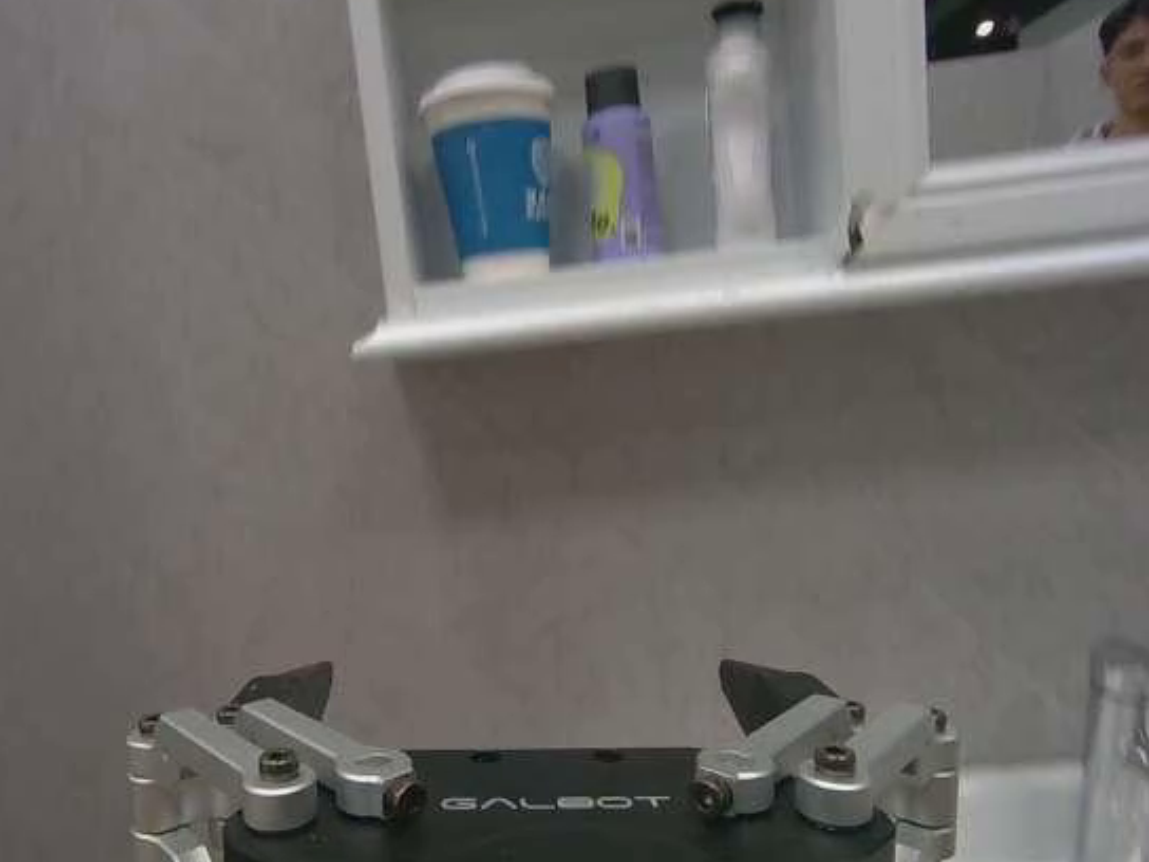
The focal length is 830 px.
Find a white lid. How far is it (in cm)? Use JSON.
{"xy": [478, 79], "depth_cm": 50.2}
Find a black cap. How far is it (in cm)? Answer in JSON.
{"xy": [615, 85], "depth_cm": 51.8}
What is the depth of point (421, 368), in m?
0.624
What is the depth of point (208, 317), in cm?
63.1
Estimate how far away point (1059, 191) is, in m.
0.466
